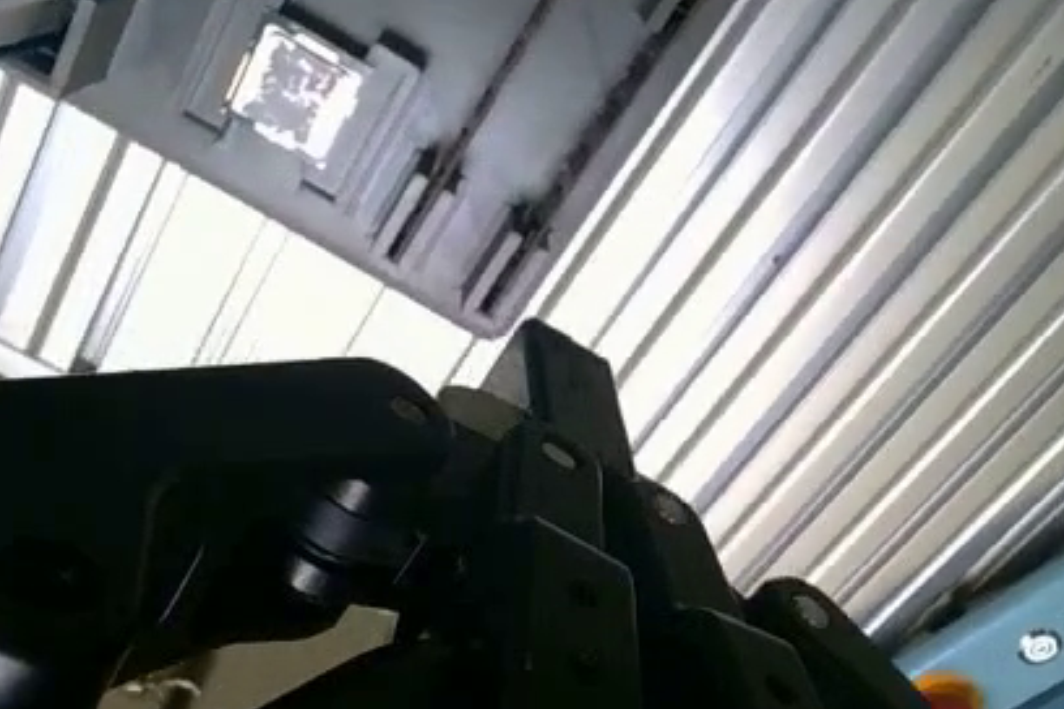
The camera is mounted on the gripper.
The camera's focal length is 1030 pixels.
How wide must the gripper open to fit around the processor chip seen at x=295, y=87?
0.035 m
